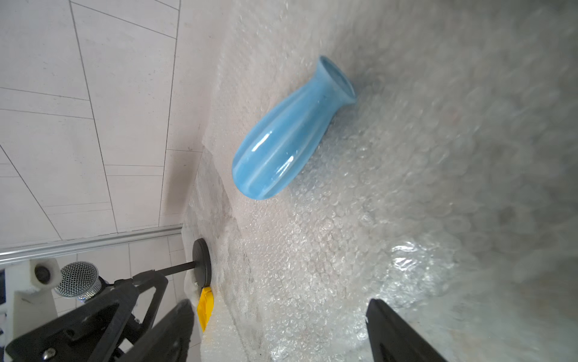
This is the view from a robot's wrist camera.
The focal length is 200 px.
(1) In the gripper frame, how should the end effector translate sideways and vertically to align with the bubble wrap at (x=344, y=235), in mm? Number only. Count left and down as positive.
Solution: [-54, 24]
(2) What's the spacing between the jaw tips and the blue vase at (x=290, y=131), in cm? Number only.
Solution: 10.5
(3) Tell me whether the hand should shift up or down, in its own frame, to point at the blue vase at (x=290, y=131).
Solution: up
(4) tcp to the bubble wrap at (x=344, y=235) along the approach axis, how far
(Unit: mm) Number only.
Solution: 79
